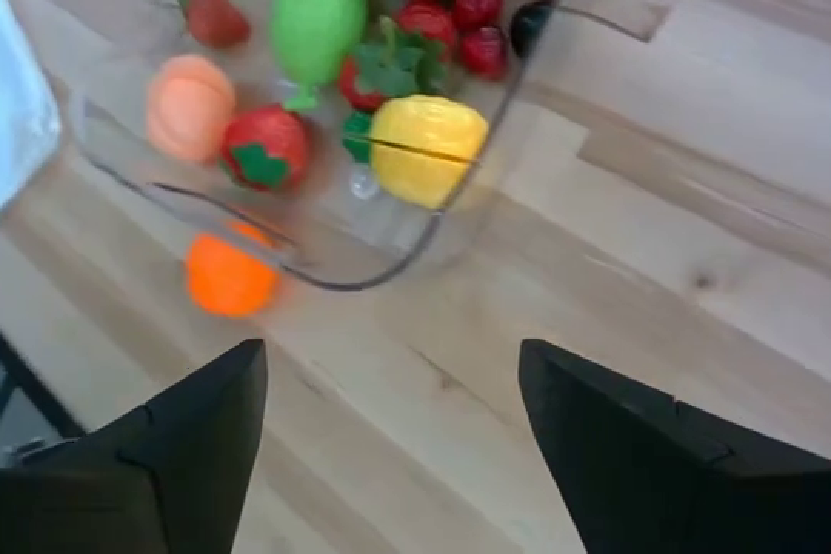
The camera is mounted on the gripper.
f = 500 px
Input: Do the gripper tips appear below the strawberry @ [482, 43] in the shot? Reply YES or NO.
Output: YES.
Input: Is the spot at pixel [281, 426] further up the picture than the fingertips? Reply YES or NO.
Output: NO.
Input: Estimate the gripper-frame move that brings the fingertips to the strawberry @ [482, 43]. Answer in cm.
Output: Right 4.5 centimeters, then up 7.6 centimeters, then forward 15.5 centimeters.
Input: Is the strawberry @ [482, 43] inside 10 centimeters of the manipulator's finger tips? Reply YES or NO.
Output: NO.
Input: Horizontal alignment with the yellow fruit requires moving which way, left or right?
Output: Right.
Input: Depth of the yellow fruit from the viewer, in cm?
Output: Roughly 21.0 centimeters.
